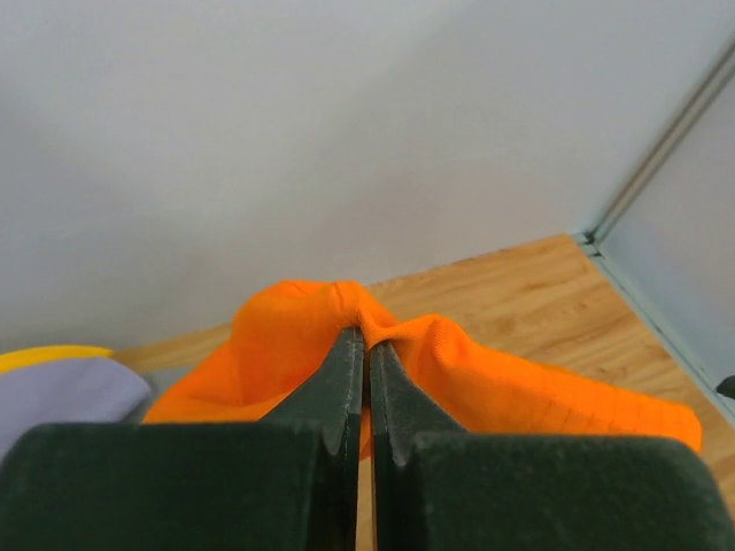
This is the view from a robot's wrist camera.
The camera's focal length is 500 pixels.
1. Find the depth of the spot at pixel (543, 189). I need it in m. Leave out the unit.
0.792
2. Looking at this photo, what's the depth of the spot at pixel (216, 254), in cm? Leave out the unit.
58.5
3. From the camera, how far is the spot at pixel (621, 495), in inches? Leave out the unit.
1.2
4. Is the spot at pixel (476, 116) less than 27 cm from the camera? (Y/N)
N.
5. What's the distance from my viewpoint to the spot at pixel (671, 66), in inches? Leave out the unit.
26.7
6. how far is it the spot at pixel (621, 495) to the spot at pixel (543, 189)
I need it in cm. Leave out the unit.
81.9
